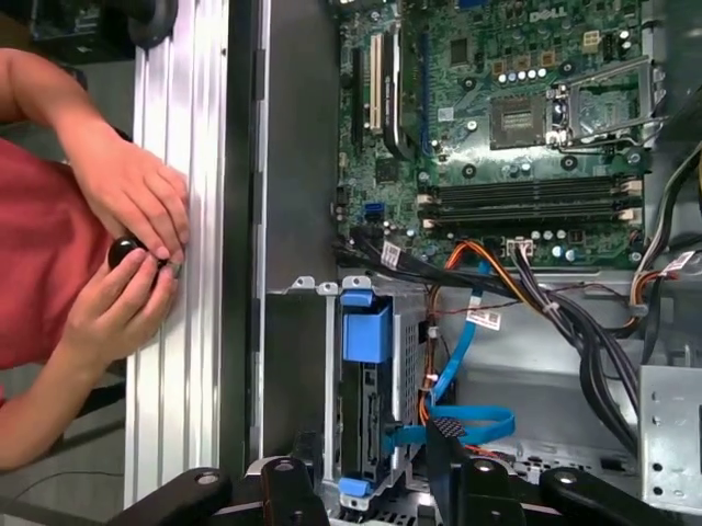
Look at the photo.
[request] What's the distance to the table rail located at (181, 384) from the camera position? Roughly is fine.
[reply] 50 centimetres.
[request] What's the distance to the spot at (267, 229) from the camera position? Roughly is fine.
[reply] 26 centimetres.
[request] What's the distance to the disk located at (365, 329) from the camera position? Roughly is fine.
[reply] 24 centimetres.
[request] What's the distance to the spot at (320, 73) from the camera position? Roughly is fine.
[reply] 37 centimetres.
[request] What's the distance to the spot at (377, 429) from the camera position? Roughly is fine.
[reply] 25 centimetres.
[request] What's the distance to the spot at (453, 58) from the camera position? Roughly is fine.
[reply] 37 centimetres.
